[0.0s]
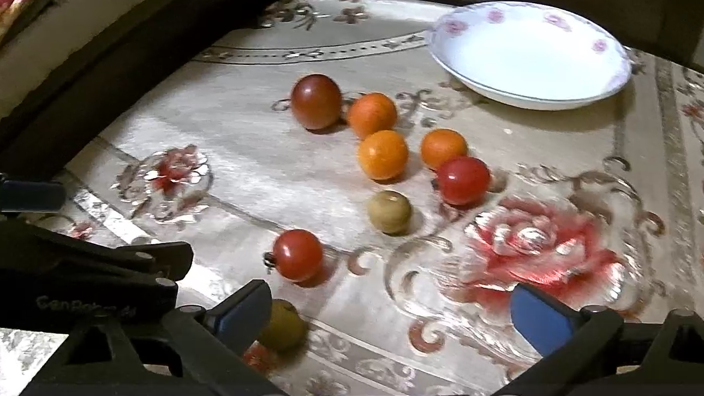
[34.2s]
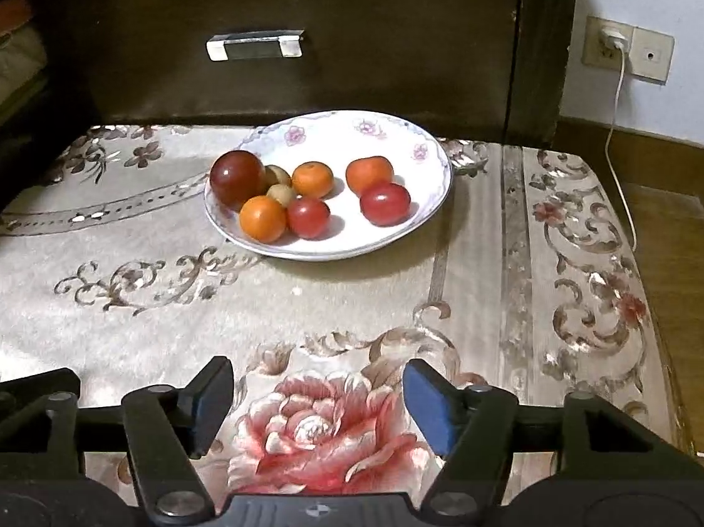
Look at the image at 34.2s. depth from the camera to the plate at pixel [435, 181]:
12.4 inches
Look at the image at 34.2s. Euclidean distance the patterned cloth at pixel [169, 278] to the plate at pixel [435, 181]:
7.9 inches
